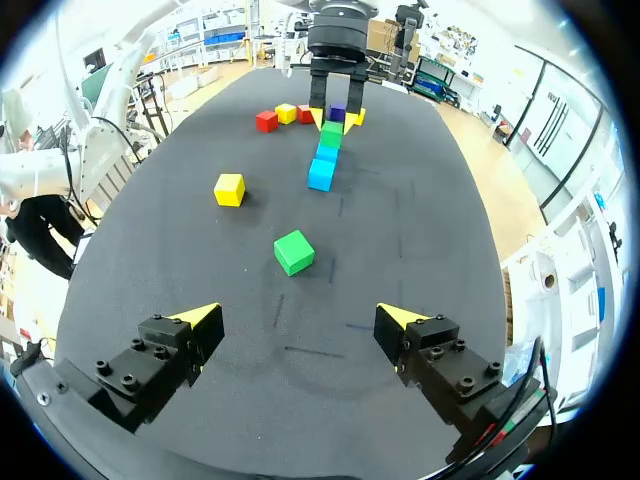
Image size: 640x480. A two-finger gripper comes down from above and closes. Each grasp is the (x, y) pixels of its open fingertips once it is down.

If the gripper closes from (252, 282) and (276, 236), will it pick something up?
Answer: No

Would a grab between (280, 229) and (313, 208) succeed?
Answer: No

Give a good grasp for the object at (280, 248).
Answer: [[272, 269], [313, 245]]

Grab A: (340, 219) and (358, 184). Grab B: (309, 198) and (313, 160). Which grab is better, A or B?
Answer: B

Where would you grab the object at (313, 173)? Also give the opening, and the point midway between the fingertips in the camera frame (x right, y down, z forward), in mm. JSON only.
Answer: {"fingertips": [[302, 175], [338, 183]], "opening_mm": 52, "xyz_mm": [21, -75, 289]}

